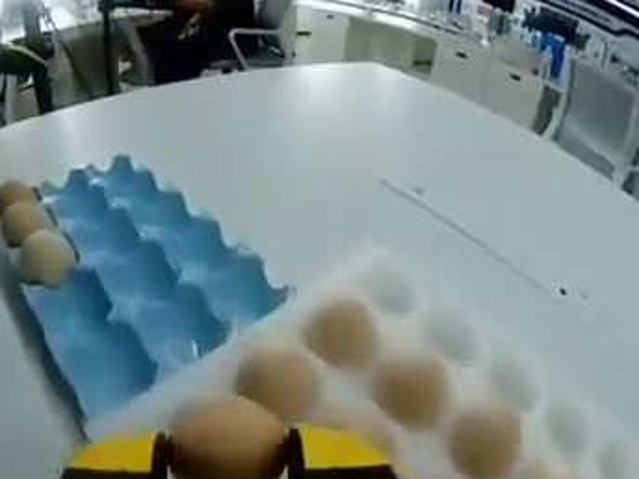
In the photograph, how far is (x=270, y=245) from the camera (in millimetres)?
322

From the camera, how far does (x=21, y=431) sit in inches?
5.89

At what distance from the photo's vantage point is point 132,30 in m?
1.747

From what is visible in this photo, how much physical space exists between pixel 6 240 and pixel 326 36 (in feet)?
10.868

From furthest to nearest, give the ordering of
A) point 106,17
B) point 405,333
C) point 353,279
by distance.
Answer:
point 106,17, point 353,279, point 405,333

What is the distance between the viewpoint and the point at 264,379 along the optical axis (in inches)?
6.82

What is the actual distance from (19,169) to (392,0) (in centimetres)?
647.6

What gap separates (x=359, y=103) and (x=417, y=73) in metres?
3.565

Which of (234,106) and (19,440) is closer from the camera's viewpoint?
(19,440)

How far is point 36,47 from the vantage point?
550 millimetres

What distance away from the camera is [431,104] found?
77.9 cm

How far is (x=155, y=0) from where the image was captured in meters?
1.544

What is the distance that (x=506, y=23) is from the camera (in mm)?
4777

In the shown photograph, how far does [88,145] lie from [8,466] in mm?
397

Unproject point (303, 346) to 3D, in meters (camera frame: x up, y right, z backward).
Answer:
(-0.058, -0.007, -0.208)

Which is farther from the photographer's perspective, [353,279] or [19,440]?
[353,279]

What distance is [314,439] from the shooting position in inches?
3.84

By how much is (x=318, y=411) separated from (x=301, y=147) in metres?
0.370

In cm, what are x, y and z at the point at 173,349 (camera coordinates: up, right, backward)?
(-6.0, -7.7, -19.4)

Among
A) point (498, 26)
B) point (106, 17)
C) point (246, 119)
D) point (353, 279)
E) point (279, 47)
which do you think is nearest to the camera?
point (353, 279)

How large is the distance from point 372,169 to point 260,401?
13.78 inches

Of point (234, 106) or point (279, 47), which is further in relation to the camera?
point (279, 47)

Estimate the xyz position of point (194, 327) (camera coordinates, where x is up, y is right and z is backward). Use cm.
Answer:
(-5.2, -7.2, -21.4)
